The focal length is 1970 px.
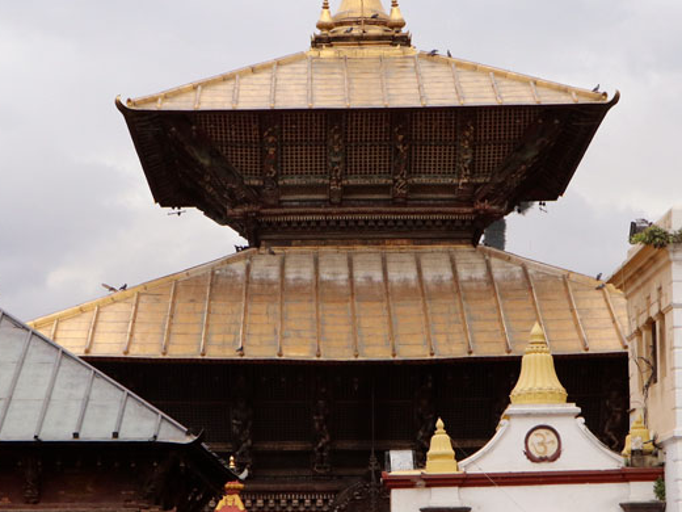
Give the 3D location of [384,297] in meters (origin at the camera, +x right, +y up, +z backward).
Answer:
(1.05, -0.99, -47.12)

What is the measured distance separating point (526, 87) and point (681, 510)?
55.8ft

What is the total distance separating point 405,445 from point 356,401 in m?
1.56

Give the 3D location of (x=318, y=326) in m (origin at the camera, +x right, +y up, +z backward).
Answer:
(-0.54, -1.64, -45.84)

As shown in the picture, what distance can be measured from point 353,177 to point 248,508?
941 centimetres

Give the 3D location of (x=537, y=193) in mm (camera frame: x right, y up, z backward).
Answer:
(5350, 1698, -53730)

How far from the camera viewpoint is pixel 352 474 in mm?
45389

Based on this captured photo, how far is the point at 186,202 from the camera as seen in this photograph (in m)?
54.7

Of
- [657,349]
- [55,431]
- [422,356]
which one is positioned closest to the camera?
[55,431]

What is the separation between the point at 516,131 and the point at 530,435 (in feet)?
46.2

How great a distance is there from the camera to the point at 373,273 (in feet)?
159

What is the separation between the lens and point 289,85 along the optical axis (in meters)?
49.5

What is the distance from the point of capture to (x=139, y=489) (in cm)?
3186

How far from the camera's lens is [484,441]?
147 feet

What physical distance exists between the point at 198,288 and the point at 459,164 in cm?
740

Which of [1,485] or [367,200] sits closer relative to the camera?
[1,485]

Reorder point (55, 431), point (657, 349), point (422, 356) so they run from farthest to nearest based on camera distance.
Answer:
point (422, 356), point (657, 349), point (55, 431)

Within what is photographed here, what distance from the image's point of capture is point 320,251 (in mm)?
49624

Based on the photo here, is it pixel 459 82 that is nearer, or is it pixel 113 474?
pixel 113 474

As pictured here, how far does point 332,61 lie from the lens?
51416 mm

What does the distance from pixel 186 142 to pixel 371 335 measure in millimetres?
7493

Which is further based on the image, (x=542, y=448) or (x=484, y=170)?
(x=484, y=170)

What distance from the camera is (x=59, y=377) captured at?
33247 mm
